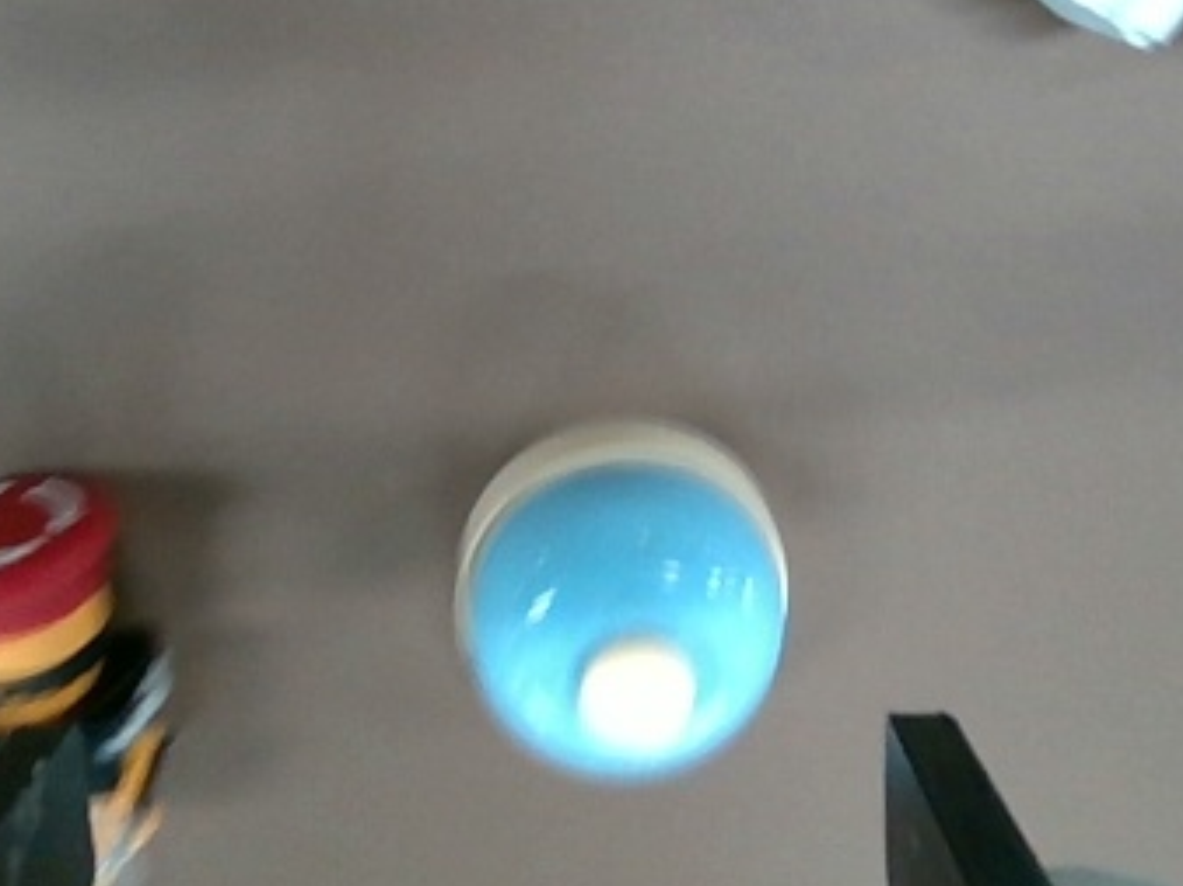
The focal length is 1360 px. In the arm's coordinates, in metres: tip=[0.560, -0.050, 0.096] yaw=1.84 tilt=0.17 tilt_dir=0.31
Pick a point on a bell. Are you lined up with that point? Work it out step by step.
Bell: pixel (624, 597)
Going straight down, the gripper lands at: (510, 414)
Gap right in the image ≈ 0.020 m
Gap up in the image ≈ -0.017 m
Image right, in the arm's axes = (cos(yaw), sin(yaw)) = (cos(1.84), sin(1.84)) = (-0.266, 0.964)
Image up, in the arm's axes = (-sin(yaw), cos(yaw)) = (-0.964, -0.266)
Move = gap right × image right + gap up × image up = 0.020 × (-0.266, 0.964) + (-0.017) × (-0.964, -0.266) = (0.011, 0.024) m
Goal = tip + move = (0.560, -0.050) + (0.011, 0.024) = (0.571, -0.026) m
Length of the move = √(0.011² + 0.024²) = 0.026 m
Lined up (within 0.02 m)? 0.026 ≥ 0.02, so no
